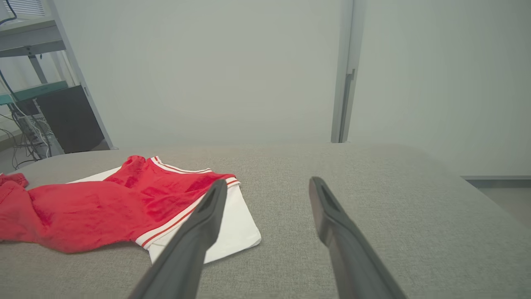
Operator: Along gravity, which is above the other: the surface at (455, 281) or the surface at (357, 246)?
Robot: surface at (357, 246)
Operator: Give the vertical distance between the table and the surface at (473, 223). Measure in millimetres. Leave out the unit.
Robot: 0
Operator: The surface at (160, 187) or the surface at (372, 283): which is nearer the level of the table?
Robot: surface at (160, 187)
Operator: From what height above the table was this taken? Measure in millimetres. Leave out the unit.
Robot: 203
